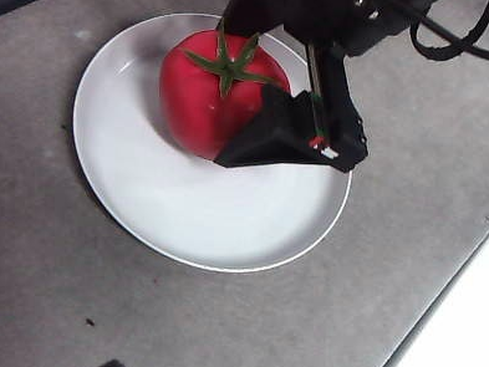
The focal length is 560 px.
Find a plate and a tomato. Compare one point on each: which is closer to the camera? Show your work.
Plate: pixel (218, 218), depth ≈ 37.4 cm
Tomato: pixel (215, 74), depth ≈ 33.4 cm
Comparison: 33.4 < 37.4
Answer: tomato
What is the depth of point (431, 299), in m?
0.430
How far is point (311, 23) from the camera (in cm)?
30.5
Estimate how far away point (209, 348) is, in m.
0.350
